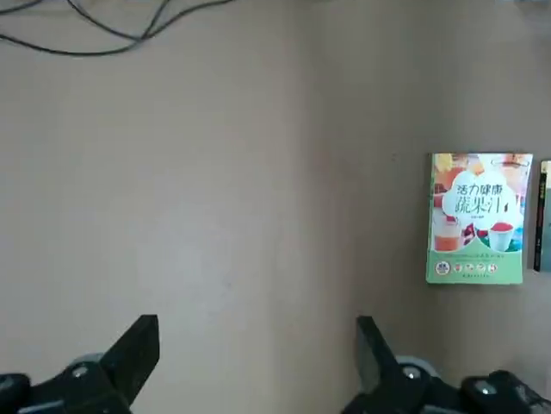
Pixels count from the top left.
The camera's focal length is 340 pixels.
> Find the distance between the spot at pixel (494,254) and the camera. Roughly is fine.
62 cm
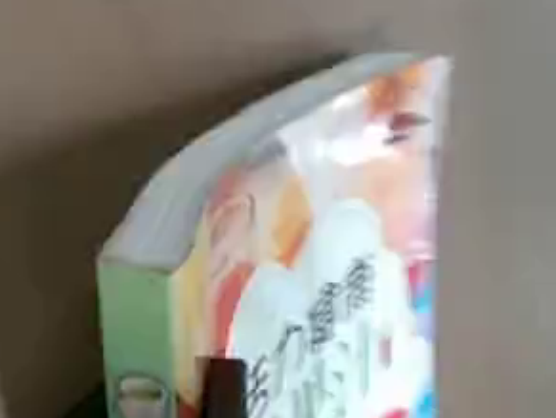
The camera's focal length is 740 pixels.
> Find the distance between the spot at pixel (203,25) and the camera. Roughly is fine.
20 cm
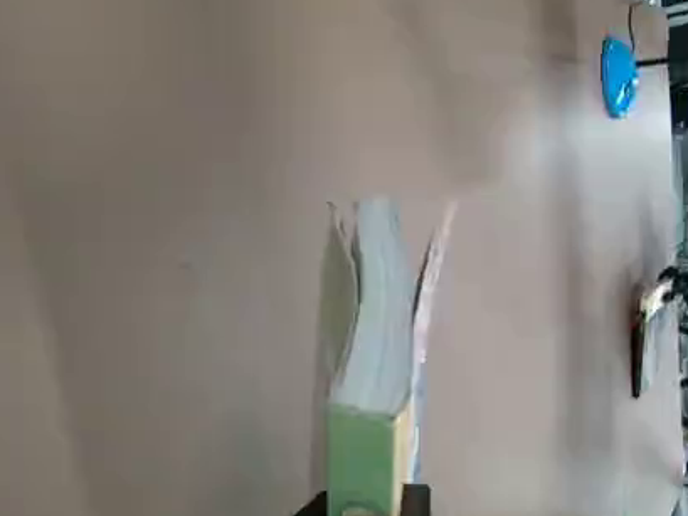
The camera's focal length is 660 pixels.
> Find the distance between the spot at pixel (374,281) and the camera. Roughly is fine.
15 cm
